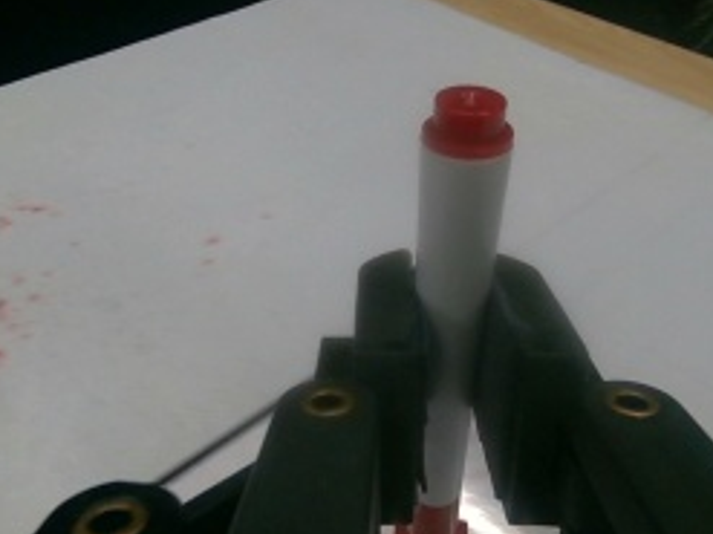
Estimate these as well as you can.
<question>Which is farther from the spot the photo was taken from, pixel column 700, row 359 or the white marker at column 457, row 252?</question>
<answer>I'd go with pixel column 700, row 359.</answer>
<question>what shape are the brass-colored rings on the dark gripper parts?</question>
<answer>they're round, like little rings.</answer>
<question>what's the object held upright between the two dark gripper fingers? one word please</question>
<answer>marker</answer>
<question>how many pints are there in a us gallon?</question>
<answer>there are 8 pints in a us gallon.</answer>
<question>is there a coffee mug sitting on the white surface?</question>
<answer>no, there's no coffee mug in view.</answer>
